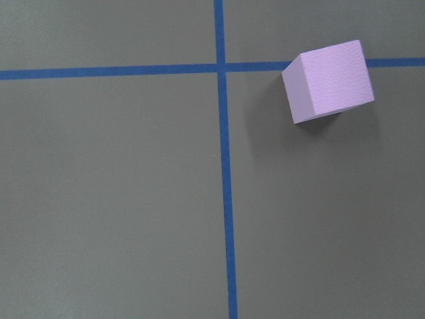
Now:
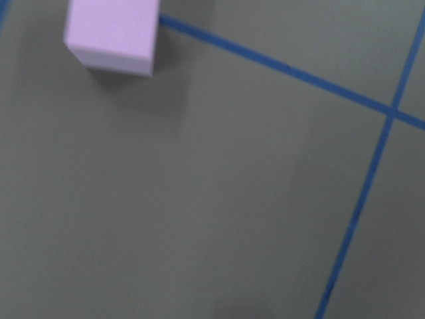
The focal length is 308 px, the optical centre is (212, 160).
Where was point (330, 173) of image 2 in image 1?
out of view
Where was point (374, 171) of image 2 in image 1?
out of view
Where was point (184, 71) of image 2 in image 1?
hidden
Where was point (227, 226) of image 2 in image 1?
out of view
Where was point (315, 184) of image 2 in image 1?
out of view
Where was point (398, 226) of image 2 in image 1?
out of view
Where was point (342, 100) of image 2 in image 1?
out of view
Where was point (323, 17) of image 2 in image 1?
out of view
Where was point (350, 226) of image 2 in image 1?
out of view
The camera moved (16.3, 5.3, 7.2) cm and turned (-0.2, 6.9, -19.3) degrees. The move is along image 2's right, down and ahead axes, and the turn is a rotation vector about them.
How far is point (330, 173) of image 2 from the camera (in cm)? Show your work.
Same point in image 1: out of view, so can't triangulate
Estimated depth ≈ 33.4 cm
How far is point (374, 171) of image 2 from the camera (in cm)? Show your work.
Same point in image 1: out of view, so can't triangulate
Estimated depth ≈ 34.5 cm
